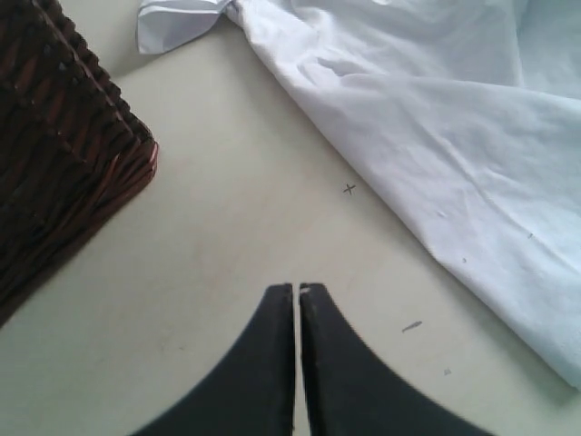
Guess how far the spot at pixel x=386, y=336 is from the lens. Roughly 28.3 cm.
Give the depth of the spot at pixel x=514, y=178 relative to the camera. Roughly 30.4 cm.
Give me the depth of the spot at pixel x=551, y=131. Roughly 30.5 cm.
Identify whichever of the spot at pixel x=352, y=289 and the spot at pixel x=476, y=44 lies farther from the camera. The spot at pixel x=476, y=44.
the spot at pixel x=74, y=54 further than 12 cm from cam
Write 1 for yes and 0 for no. 1
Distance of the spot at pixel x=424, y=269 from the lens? Roughly 29.9 cm.
